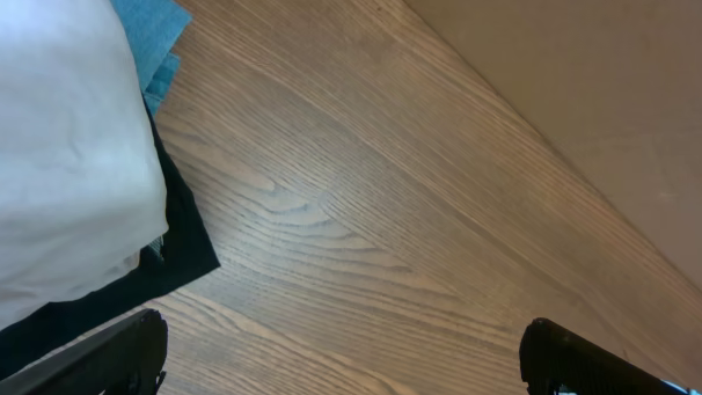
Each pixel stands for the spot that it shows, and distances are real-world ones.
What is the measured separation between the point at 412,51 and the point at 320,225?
8.85 inches

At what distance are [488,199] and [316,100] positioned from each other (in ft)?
0.838

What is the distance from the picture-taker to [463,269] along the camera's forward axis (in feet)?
1.537

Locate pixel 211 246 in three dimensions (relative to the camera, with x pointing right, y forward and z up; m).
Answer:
(-0.122, 0.326, -0.042)

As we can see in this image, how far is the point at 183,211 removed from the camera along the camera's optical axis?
301mm

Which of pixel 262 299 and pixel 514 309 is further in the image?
pixel 514 309

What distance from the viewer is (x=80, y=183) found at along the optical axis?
0.639 ft

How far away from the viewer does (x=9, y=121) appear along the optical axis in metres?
0.173

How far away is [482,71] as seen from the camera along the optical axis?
0.466 metres

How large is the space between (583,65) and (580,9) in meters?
0.071

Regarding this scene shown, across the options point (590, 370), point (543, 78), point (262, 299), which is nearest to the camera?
point (590, 370)

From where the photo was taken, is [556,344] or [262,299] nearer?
[556,344]

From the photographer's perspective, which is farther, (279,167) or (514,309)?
(514,309)

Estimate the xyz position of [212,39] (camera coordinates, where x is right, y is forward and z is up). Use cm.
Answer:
(-12.5, 33.6, 14.2)

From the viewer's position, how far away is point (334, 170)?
1.280 ft

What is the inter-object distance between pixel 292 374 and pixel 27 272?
25.4cm

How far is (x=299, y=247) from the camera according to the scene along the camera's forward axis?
375 mm

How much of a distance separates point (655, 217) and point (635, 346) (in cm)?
23.2

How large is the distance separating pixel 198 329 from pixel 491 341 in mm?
364

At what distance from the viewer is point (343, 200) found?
39.5 centimetres

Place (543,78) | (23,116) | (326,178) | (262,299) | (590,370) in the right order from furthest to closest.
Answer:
(543,78)
(326,178)
(262,299)
(23,116)
(590,370)

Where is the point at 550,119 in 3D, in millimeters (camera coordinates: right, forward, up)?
(259, 489, 101)

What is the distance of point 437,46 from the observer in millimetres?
444
